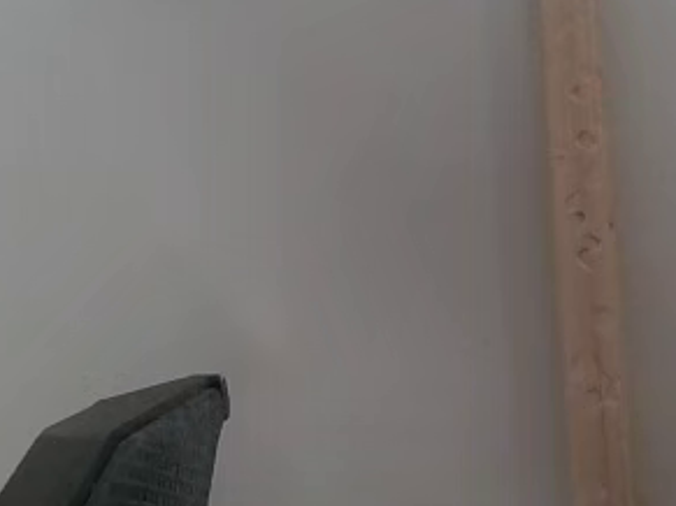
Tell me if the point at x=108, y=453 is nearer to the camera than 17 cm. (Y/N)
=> Y
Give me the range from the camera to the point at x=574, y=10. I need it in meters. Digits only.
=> 0.113
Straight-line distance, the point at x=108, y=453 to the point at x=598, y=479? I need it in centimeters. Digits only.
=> 5.2
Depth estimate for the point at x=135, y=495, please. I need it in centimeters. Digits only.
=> 7.7
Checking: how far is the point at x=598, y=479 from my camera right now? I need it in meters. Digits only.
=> 0.096
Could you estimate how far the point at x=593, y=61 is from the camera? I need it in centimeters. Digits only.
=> 11.0
